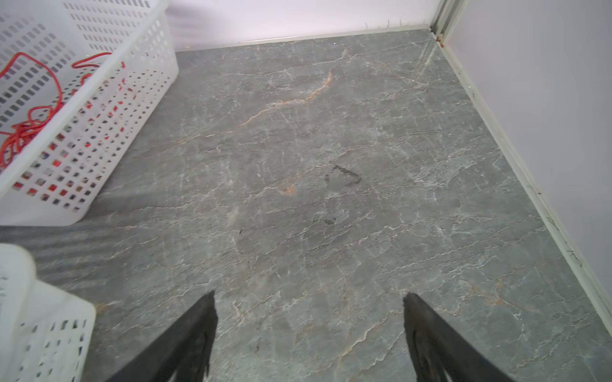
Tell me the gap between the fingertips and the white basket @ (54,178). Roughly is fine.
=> 30 centimetres
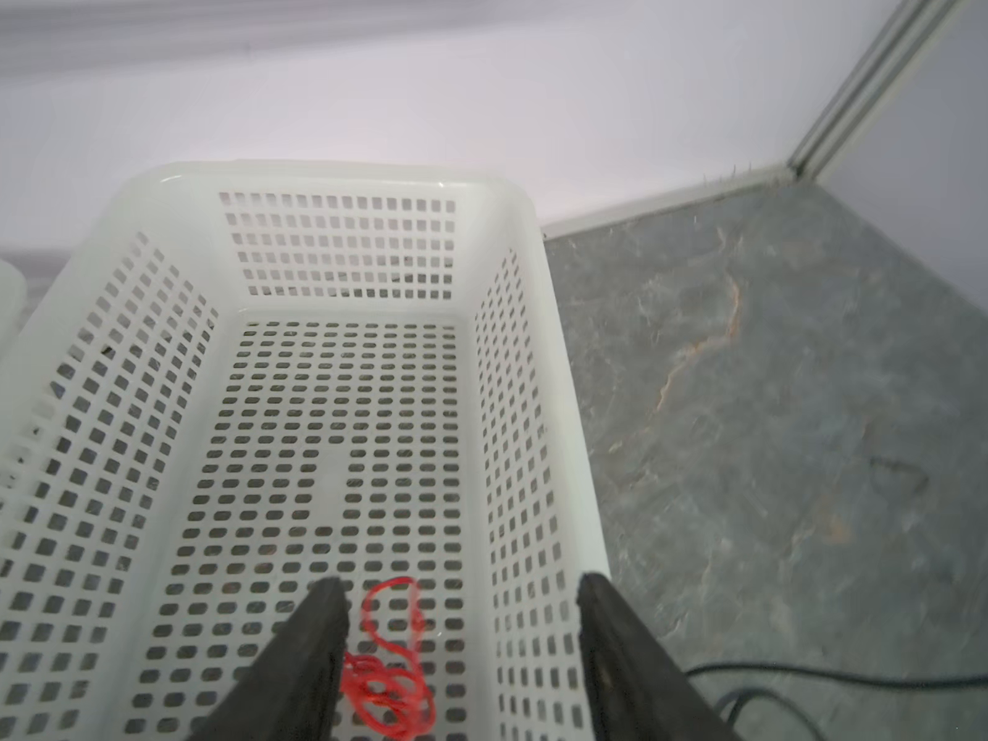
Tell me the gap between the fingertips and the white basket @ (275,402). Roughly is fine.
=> 24 centimetres
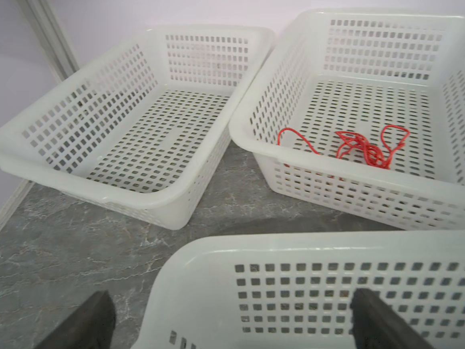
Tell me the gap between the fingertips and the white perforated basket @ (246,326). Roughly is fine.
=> 15 centimetres
